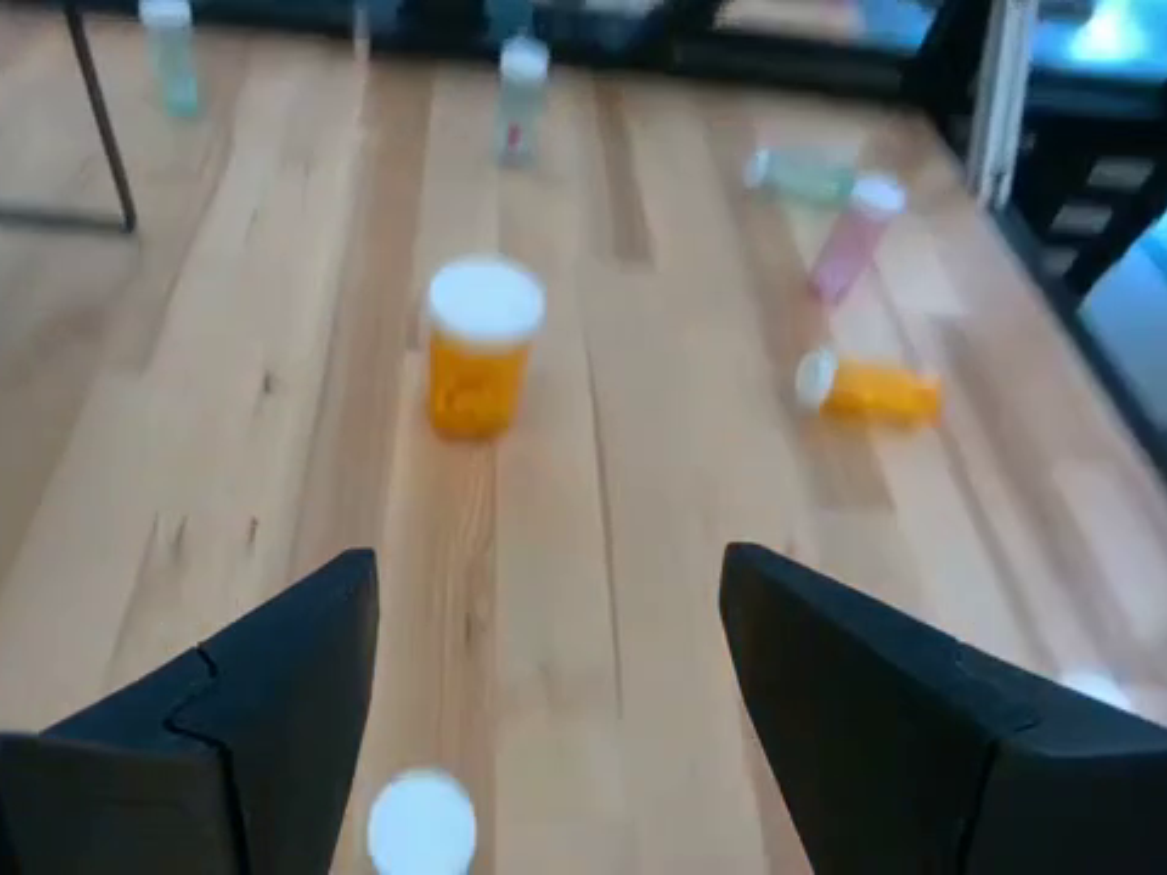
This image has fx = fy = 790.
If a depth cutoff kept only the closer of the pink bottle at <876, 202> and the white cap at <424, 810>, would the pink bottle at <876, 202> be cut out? Yes.
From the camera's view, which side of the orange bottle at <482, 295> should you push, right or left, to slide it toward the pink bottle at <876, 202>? Left.
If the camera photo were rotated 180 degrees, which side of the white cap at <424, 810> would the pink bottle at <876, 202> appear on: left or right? Left.
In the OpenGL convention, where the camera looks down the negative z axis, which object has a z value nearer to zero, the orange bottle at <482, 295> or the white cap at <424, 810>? The white cap.
